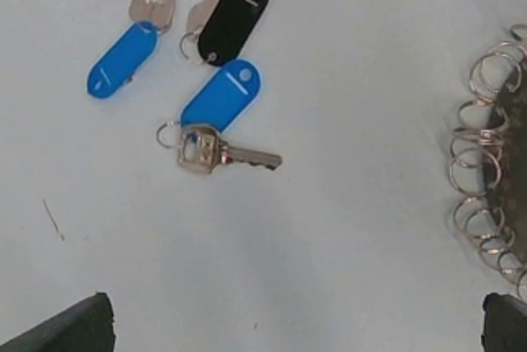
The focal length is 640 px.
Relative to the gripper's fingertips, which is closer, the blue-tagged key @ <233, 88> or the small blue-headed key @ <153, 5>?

the blue-tagged key

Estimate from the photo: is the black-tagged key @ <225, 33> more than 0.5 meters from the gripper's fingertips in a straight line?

no

